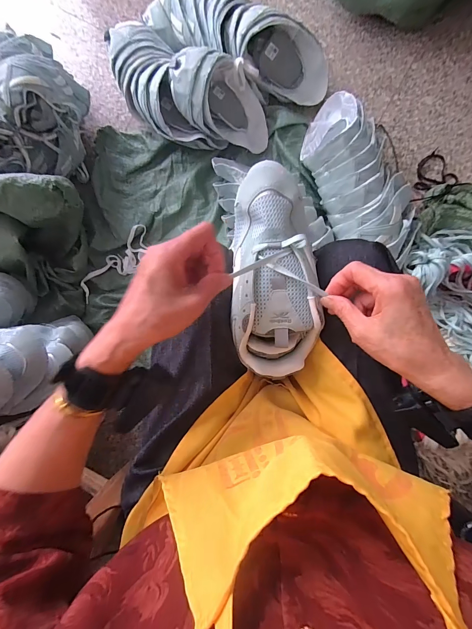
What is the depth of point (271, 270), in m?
0.33
